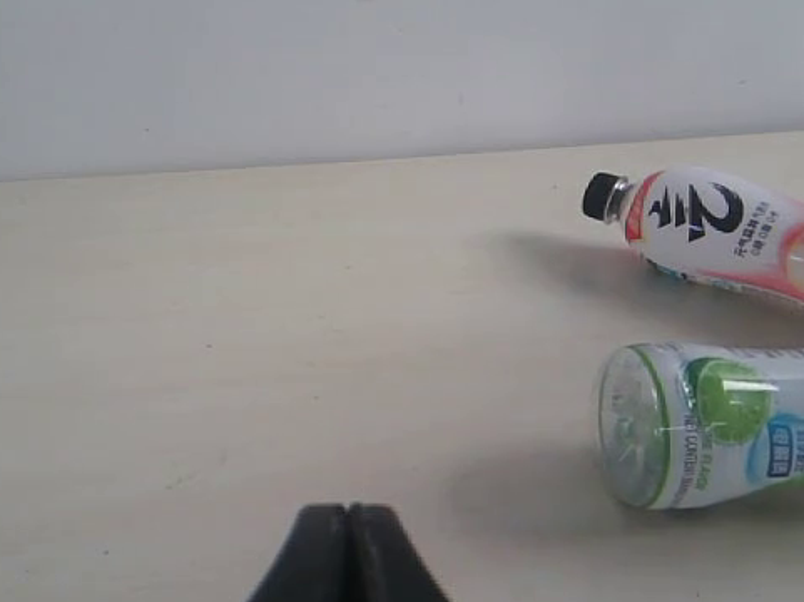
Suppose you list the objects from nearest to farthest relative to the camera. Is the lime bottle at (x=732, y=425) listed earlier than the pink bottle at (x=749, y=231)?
yes
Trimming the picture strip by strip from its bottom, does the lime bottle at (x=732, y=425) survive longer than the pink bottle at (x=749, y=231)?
no
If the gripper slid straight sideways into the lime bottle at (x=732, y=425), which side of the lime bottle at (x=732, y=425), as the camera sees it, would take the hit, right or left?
left
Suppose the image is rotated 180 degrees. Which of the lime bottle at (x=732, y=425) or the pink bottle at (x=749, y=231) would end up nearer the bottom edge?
the pink bottle
